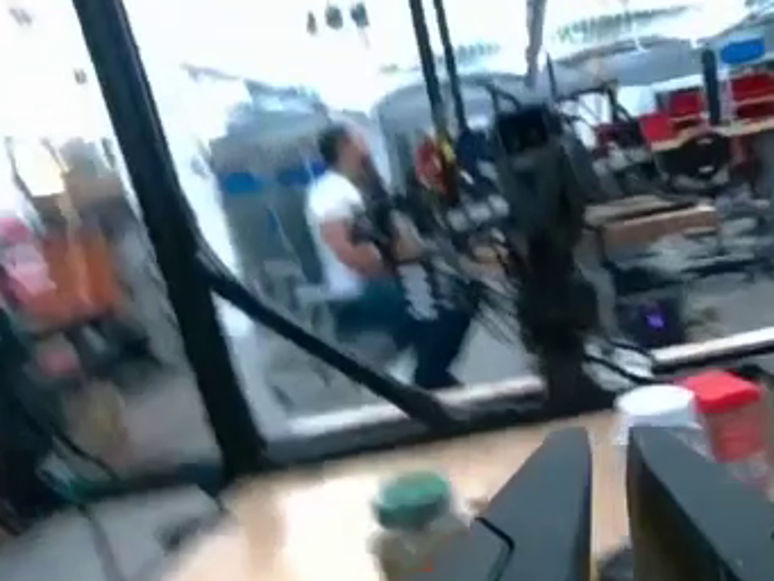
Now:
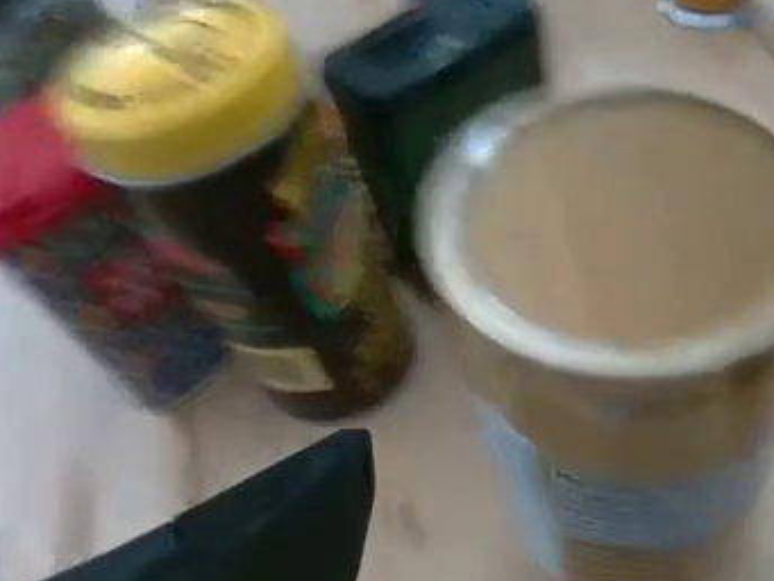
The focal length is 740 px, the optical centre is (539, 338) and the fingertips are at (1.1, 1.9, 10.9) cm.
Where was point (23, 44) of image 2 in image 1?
[430, 546]
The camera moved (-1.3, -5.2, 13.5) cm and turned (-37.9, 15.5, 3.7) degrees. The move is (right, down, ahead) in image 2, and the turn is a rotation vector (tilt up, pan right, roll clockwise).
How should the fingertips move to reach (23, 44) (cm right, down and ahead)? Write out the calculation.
Same point in image 1: (430, 546)
Lens distortion: small
Corrected for the turn = (430, 546) rotated by (37.9, -15.5, -3.7) degrees = (194, 44)
Parallax in x = 194 - 23 = 171 px
Pixels from centre = 194 - 539 = -345 px
Depth = (focal length * move right - pixels from centre * move ahead) / parallax = (740 * (-1.3) - (-345) * 13.5) / 171 = (-962 - (-4657.5)) / 171 = 3695.5 / 171 = 21.6 cm
Right of the camera ~ -15.2 cm
Down from the camera ~ -8.7 cm
From the fingertips = (right, down, depth) - fingertips = (-15.2, -8.7, 21.6) - (1.1, 1.9, 10.9) = (-16.3, -10.6, 10.7) cm
If I closed now, would that point be between the fingertips? no
